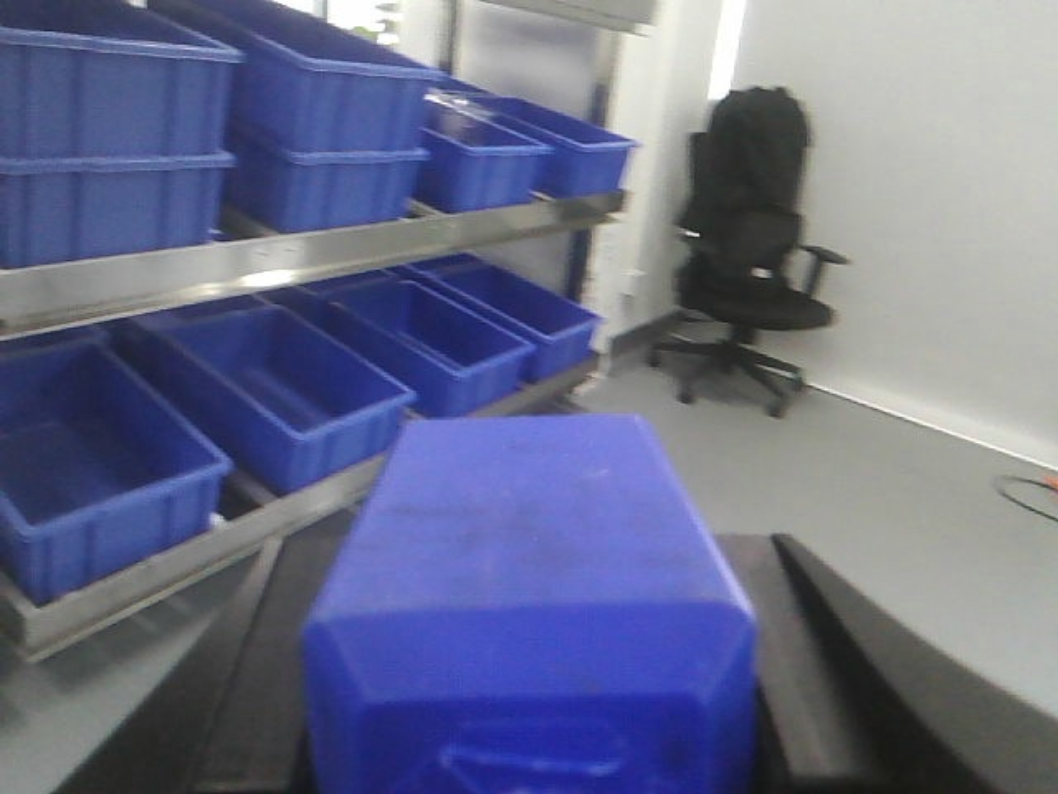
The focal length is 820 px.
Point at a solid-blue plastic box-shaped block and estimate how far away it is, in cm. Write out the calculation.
Pixel: (531, 624)
Opposite edges: (314, 604), (748, 604)
Span in pixels = 748 - 314 = 434 px
Actual span: about 4.0 cm
Distance from the camera = focal length * actual span / span in pixels = 820 * 4.0 / 434 = 7.6 cm
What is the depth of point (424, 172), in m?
1.731
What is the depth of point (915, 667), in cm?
7.8
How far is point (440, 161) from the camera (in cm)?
169.9
